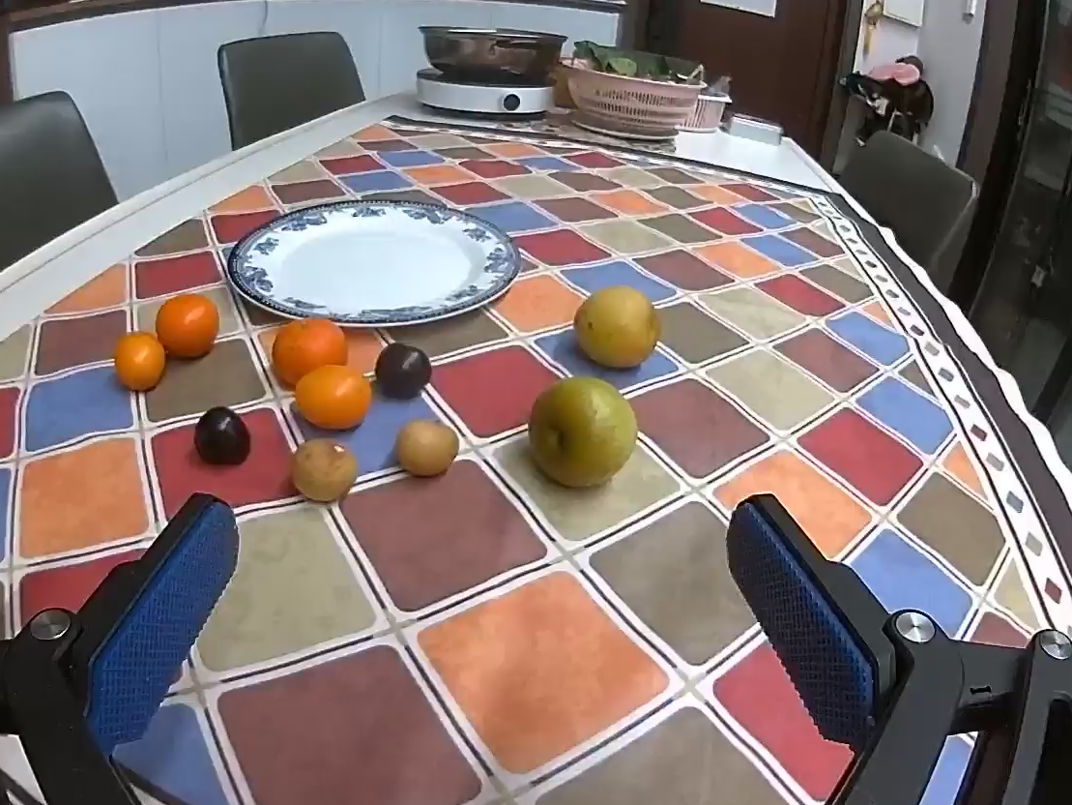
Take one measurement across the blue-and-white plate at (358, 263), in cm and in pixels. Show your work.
Real size ≈ 21.7 cm
Edges: (228, 262), (519, 262)
Apparent size = 519 − 228 = 291 px
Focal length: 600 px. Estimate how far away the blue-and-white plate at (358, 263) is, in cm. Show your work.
Distance from the camera = focal length × real size / apparent size = 600 × 21.7 / 291 = 44.7 cm
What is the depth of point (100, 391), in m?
0.29
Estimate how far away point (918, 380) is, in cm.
36.0
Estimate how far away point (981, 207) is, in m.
1.43
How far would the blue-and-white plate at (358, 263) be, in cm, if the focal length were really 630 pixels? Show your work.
Distance from the camera = focal length × real size / apparent size = 630 × 21.7 / 291 = 47.0 cm
